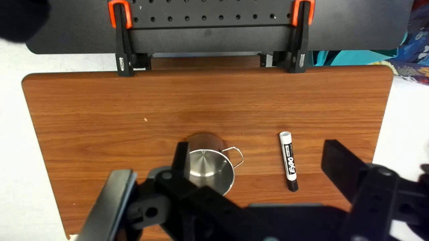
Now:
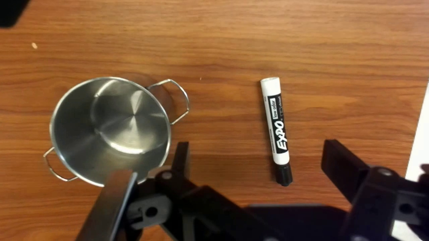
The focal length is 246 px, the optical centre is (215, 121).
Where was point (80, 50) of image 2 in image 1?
[172, 121]
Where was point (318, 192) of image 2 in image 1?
[313, 193]
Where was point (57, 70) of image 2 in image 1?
[158, 132]
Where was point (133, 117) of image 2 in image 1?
[203, 157]
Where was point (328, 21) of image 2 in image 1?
[320, 99]
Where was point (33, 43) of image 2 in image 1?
[144, 118]
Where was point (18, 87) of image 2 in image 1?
[135, 142]
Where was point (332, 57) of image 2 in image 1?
[322, 118]
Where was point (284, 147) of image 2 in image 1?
[293, 171]
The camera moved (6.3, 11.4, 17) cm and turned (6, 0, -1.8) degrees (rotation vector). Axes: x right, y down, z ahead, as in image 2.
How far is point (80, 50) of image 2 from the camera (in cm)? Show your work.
Match in image 1: (172, 121)
Lens distortion: small
Corrected for the turn = (172, 121) rotated by (-6, 0, 1.8) degrees = (171, 145)
Parallax in y = 145 − 50 = 95 px
Pixels from centre = 145 − 121 = 24 px
Depth = (focal length × move down − pixels from centre × move ahead) / parallax = (246 × 11.4 − 24 × 17) / 95 = (2804.4 − 408) / 95 = 2396.4 / 95 = 25.2 cm
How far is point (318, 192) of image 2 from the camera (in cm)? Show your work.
Match in image 1: (313, 193)
Lens distortion: small
Corrected for the turn = (313, 193) rotated by (-6, 0, 1.8) degrees = (314, 225)
Parallax in y = 225 − 192 = 33 px
Pixels from centre = 225 − 121 = 104 px
Depth = (focal length × move down − pixels from centre × move ahead) / parallax = (246 × 11.4 − 104 × 17) / 33 = (2804.4 − 1768) / 33 = 1036.4 / 33 = 31.4 cm
